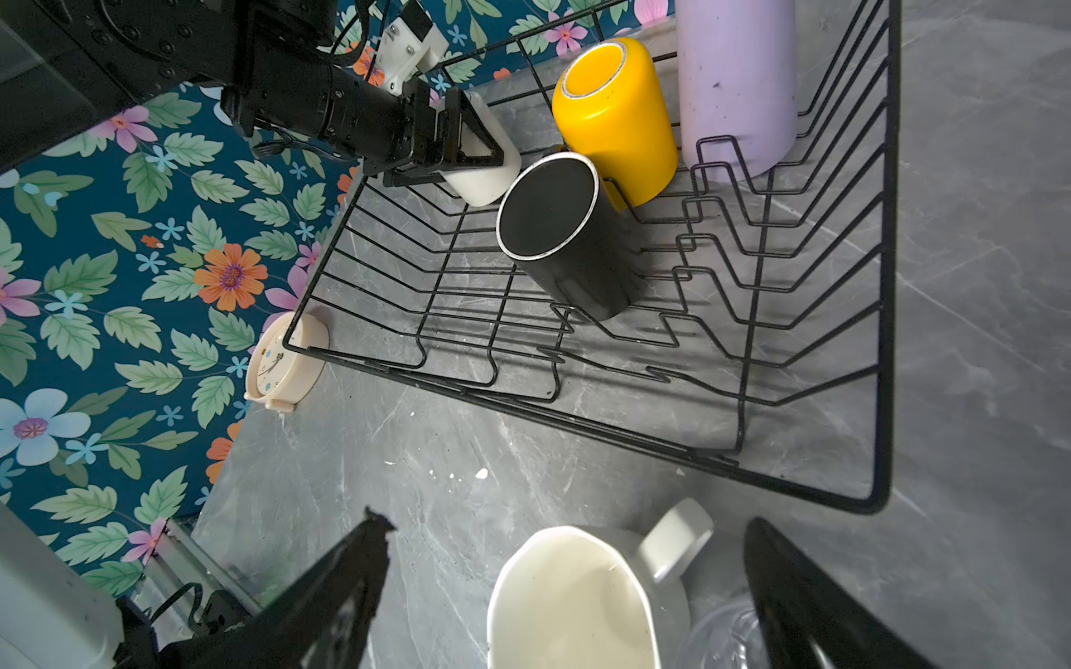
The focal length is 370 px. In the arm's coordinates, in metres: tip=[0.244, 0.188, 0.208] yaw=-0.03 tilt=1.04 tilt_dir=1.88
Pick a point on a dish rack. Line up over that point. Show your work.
Dish rack: at (734, 379)
Spot straight below the gripper: (662, 536)
Error right in the picture: about 0.038 m
Error up in the picture: about 0.093 m
Picture right, in the arm's axes = (cos(yaw), sin(yaw)) = (cos(-0.03), sin(-0.03)) = (1.000, -0.030)
Picture up, in the arm's axes = (-sin(yaw), cos(yaw)) = (0.030, 1.000)
Move = error right * picture right + error up * picture up = 0.038 * (1.000, -0.030) + 0.093 * (0.030, 1.000) = (0.041, 0.092) m
Target = tip + move = (0.244, 0.188) + (0.041, 0.092) = (0.285, 0.280) m
Distance to move = sqrt(0.041^2 + 0.092^2) = 0.101 m
Lined up already (within 0.02 m)? 0.101 >= 0.02, so no
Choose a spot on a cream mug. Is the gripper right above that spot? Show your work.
Cream mug: at (589, 602)
Spot straight below the gripper: (662, 536)
Error right in the picture: about -0.082 m
Error up in the picture: about -0.038 m
Picture right, in the arm's axes = (cos(yaw), sin(yaw)) = (cos(-0.03), sin(-0.03)) = (1.000, -0.030)
Picture up, in the arm's axes = (-sin(yaw), cos(yaw)) = (0.030, 1.000)
Move = error right * picture right + error up * picture up = -0.082 * (1.000, -0.030) + (-0.038) * (0.030, 1.000) = (-0.083, -0.036) m
Target = tip + move = (0.244, 0.188) + (-0.083, -0.036) = (0.161, 0.152) m
Distance to move = sqrt((-0.083)^2 + (-0.036)^2) = 0.090 m
Lined up (within 0.02 m)? 0.090 >= 0.02, so no
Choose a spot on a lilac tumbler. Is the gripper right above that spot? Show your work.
Lilac tumbler: at (734, 35)
Spot straight below the gripper: (662, 536)
Error right in the picture: about 0.084 m
Error up in the picture: about 0.240 m
Picture right, in the arm's axes = (cos(yaw), sin(yaw)) = (cos(-0.03), sin(-0.03)) = (1.000, -0.030)
Picture up, in the arm's axes = (-sin(yaw), cos(yaw)) = (0.030, 1.000)
Move = error right * picture right + error up * picture up = 0.084 * (1.000, -0.030) + 0.240 * (0.030, 1.000) = (0.091, 0.237) m
Target = tip + move = (0.244, 0.188) + (0.091, 0.237) = (0.335, 0.425) m
Distance to move = sqrt(0.091^2 + 0.237^2) = 0.254 m
Lined up (within 0.02 m)? 0.254 >= 0.02, so no
